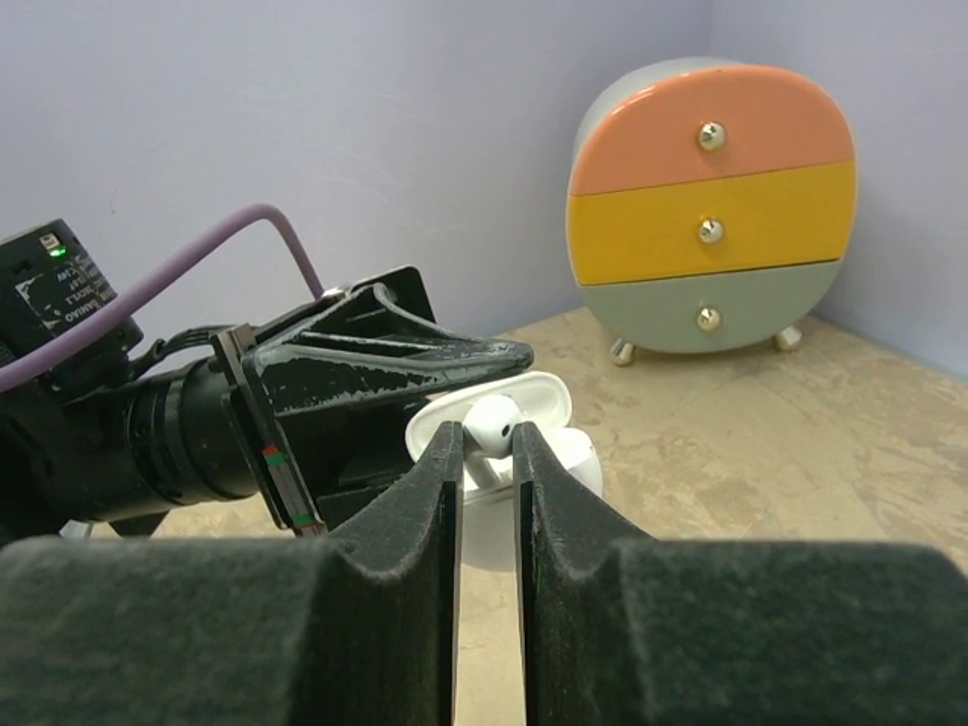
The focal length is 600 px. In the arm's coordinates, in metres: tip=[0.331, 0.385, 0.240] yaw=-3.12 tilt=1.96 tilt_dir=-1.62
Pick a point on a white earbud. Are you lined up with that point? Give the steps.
White earbud: pixel (492, 430)
Where the gripper would land if lowered straight down: (489, 434)
Error right in the image ≈ 0.002 m
Error up in the image ≈ -0.006 m
Image right, in the arm's axes = (cos(yaw), sin(yaw)) = (cos(-3.12), sin(-3.12)) = (-1.000, -0.022)
Image up, in the arm's axes = (-sin(yaw), cos(yaw)) = (0.022, -1.000)
Move = error right * image right + error up * image up = 0.002 * (-1.000, -0.022) + (-0.006) * (0.022, -1.000) = (-0.002, 0.006) m
New position = tip + move = (0.331, 0.385) + (-0.002, 0.006) = (0.329, 0.391) m
Distance to move = sqrt((-0.002)^2 + 0.006^2) = 0.006 m
Lined up (within 0.02 m)? 0.006 < 0.02, so yes
